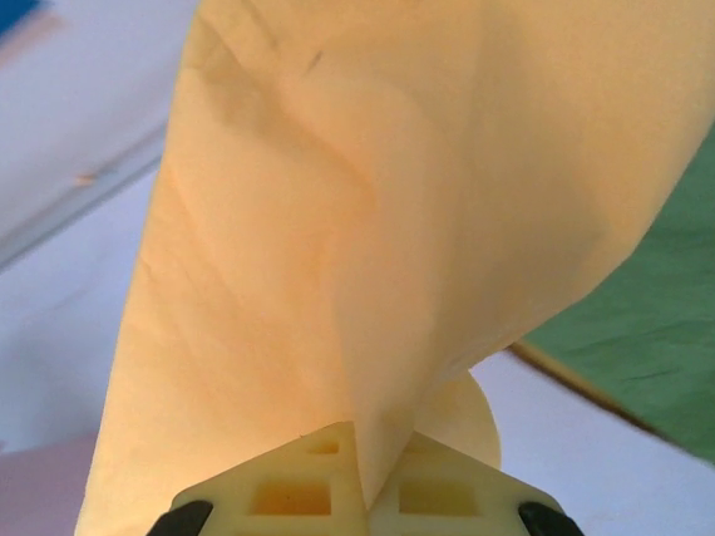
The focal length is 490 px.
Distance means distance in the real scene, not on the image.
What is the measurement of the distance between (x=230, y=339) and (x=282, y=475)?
0.037 metres

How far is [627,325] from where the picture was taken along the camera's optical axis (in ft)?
0.785

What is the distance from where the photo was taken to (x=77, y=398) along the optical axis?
1.402ft

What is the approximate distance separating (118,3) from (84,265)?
0.228 meters

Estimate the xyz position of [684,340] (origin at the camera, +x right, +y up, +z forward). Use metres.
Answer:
(0.154, -0.034, 0.229)

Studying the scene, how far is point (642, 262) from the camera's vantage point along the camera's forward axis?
0.792ft

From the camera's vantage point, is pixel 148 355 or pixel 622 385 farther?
pixel 622 385

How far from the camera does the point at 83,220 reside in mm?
451

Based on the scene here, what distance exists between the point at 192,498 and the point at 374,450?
0.084 ft

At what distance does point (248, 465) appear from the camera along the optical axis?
0.240 feet

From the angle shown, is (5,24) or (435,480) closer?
(435,480)

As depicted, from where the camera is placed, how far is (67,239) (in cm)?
45.5

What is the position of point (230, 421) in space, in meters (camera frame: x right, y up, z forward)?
(-0.026, -0.031, 0.101)

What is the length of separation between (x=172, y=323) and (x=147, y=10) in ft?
1.044

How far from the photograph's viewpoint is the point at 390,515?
0.061 meters

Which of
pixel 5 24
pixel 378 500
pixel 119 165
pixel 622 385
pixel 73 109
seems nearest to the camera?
pixel 378 500

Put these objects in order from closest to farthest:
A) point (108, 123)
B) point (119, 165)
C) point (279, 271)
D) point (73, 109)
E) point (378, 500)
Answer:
point (378, 500)
point (279, 271)
point (73, 109)
point (108, 123)
point (119, 165)

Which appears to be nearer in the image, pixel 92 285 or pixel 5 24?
pixel 5 24

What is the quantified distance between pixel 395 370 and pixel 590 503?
274mm

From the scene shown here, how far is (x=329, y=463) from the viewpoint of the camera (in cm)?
7.4

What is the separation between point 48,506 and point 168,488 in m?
0.308

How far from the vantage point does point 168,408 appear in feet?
0.334

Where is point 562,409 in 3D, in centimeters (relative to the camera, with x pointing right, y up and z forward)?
(12.4, -8.6, 29.6)
